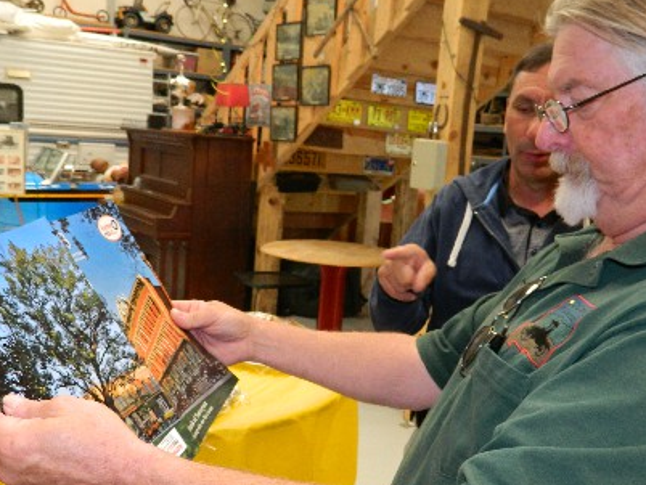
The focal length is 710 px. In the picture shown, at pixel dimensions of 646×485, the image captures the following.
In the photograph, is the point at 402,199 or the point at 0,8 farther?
the point at 0,8

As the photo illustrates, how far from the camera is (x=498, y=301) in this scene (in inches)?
50.2

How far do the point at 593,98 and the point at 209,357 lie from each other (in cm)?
79

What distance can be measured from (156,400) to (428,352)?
566 mm

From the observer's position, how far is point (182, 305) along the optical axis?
1.43 m

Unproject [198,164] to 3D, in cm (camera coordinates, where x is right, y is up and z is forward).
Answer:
(-93, 58, 546)

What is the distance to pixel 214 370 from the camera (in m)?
1.30

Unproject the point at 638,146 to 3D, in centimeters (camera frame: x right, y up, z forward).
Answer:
(42, 13, 94)

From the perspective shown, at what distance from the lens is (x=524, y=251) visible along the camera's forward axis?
233 cm

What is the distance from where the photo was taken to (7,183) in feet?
15.7

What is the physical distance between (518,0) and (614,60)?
442cm

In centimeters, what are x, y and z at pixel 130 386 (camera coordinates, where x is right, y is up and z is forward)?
(-28, -21, 105)

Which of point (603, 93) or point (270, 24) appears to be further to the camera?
point (270, 24)

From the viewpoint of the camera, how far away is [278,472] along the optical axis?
7.50 feet

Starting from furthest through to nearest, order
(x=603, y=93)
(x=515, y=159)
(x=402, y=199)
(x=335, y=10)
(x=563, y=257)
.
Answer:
(x=402, y=199) → (x=335, y=10) → (x=515, y=159) → (x=563, y=257) → (x=603, y=93)

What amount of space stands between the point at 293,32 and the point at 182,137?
114 centimetres

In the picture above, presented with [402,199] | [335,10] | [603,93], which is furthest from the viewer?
[402,199]

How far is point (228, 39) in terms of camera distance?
13897 mm

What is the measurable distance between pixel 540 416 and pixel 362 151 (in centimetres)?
564

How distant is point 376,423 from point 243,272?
1880 mm

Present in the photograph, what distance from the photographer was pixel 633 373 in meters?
0.71

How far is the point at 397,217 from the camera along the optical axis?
24.5ft

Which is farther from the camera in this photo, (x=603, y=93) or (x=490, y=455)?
(x=603, y=93)
